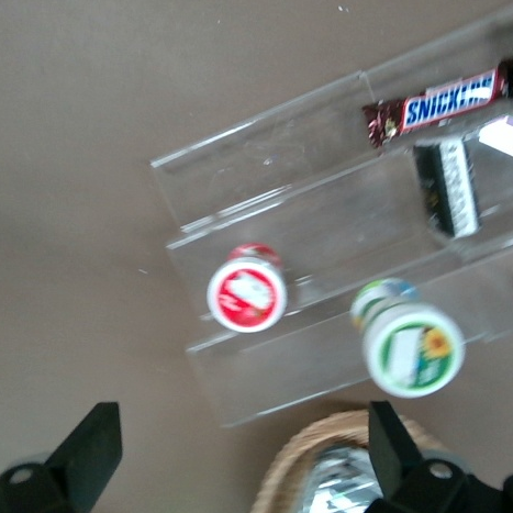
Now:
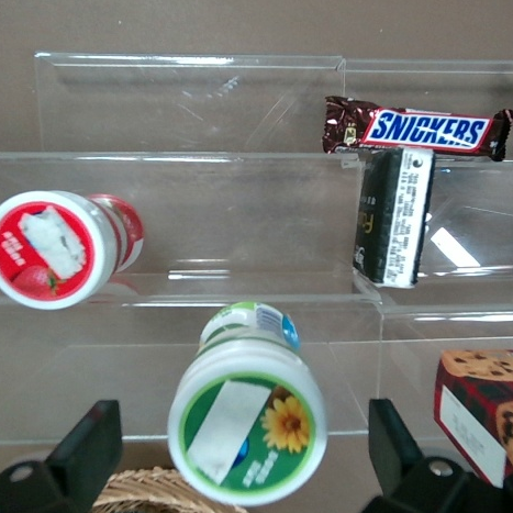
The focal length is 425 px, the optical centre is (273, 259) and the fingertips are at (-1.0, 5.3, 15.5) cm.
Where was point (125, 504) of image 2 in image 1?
[324, 442]
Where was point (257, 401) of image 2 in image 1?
[414, 338]
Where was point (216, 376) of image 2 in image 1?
[387, 332]
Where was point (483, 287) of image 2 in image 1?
out of view
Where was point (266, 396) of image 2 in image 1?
[418, 333]
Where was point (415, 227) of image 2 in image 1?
[466, 190]
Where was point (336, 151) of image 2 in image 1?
[384, 144]
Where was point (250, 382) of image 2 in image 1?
[407, 329]
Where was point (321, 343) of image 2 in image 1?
[432, 289]
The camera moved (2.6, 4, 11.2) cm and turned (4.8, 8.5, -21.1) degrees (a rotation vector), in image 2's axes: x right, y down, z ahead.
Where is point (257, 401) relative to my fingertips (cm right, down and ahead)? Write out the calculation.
Same point in image 1: (414, 338)
Lens distortion: small
Without the rotation = (414, 338) rotated by (-4.8, -8.5, 21.1) degrees = (307, 406)
Shift in x = 307 - 257 = 50 px
Pixels from centre = 307 - 273 = 34 px
Depth = (focal length * move right - pixels from centre * move ahead) / shift = (425 * 2.6 - 34 * 11.2) / 50 = (1105 - 380.8) / 50 = 724.2 / 50 = 14.5 cm
Right of the camera = (x - centre x) * depth / focal length = (257 - 273) * 14.5 / 425 = -0.5 cm
Down from the camera = (y - centre y) * depth / focal length = (401 - 259) * 14.5 / 425 = 4.8 cm
From the fingertips = (right, down, depth) - fingertips = (-0.5, 4.8, 14.5) - (-1.0, 5.3, 15.5) = (0.5, -0.5, -1.0) cm
Would the fingertips close on that exact spot? yes
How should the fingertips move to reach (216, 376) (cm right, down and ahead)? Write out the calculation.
Same point in image 1: (387, 332)
Lens distortion: small
Without the rotation = (387, 332) rotated by (-4.8, -8.5, 21.1) degrees = (285, 391)
Shift in x = 285 - 216 = 69 px
Pixels from centre = 285 - 273 = 12 px
Depth = (focal length * move right - pixels from centre * move ahead) / shift = (425 * 2.6 - 12 * 11.2) / 69 = (1105 - 134.4) / 69 = 970.6 / 69 = 14.1 cm
Right of the camera = (x - centre x) * depth / focal length = (216 - 273) * 14.1 / 425 = -1.9 cm
Down from the camera = (y - centre y) * depth / focal length = (376 - 259) * 14.1 / 425 = 3.9 cm
From the fingertips = (right, down, depth) - fingertips = (-1.9, 3.9, 14.1) - (-1.0, 5.3, 15.5) = (-0.9, -1.4, -1.4) cm
Would the fingertips close on that exact spot? maybe
